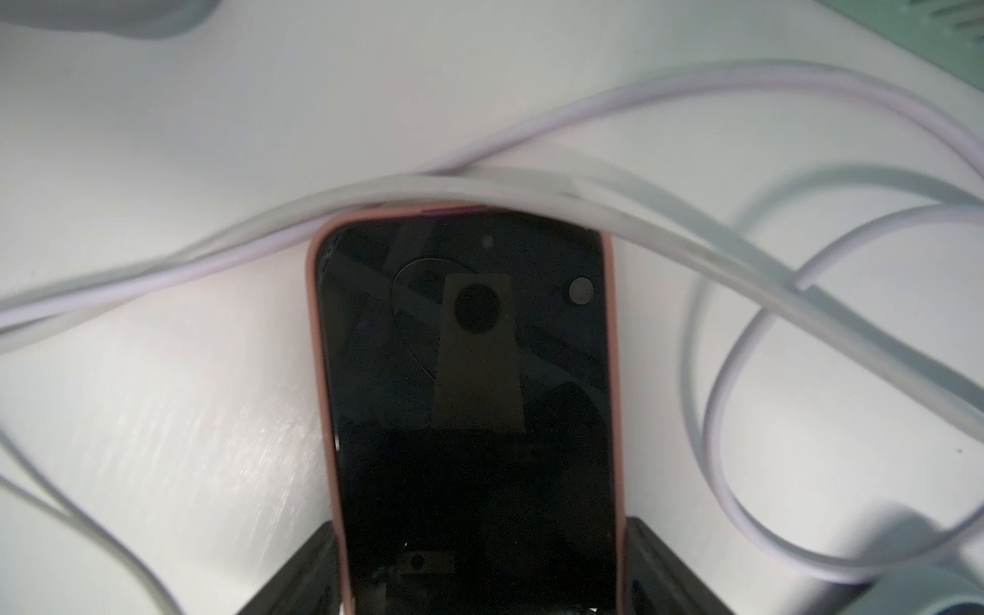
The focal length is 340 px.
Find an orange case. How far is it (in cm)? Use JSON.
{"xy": [456, 206], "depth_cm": 8.3}
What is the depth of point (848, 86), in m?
0.089
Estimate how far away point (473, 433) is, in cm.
8.5
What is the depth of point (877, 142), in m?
0.090
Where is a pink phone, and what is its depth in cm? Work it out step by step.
Position in the image: (452, 453)
Opposite edges: (321, 418), (618, 404)
Span in the image = sqrt((618 - 321)**2 + (418 - 404)**2) = 297 px
Physical span ~ 7.4 cm
Distance from the camera = focal length * physical span / span in the image = 340 * 7.4 / 297 = 8.5 cm
